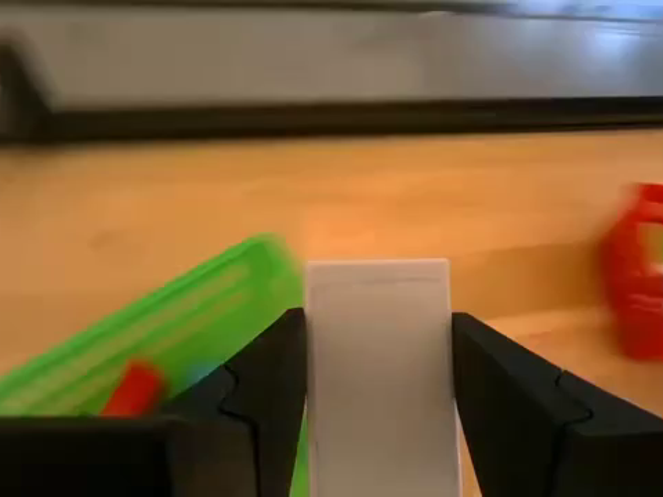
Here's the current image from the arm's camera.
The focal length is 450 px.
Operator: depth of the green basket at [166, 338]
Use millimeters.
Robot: 226
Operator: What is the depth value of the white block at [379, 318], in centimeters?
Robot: 10.0
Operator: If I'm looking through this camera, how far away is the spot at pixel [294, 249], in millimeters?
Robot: 283
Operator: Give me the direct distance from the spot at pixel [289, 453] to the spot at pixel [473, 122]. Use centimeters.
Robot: 31.8
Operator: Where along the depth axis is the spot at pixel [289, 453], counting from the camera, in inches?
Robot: 3.2
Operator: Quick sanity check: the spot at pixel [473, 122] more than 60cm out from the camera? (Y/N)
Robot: N
